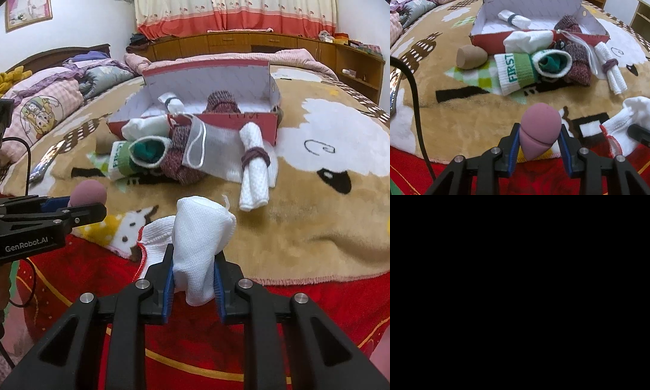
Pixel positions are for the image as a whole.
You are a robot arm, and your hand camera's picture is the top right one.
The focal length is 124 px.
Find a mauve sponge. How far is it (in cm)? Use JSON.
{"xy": [541, 129], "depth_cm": 9.8}
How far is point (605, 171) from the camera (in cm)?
6.2
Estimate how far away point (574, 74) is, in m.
0.167
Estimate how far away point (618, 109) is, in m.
0.193
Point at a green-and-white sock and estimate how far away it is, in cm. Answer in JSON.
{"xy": [515, 72], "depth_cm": 15.9}
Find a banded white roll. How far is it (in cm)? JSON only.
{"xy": [611, 66], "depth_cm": 19.3}
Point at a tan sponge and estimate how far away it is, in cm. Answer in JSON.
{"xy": [471, 57], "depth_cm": 16.5}
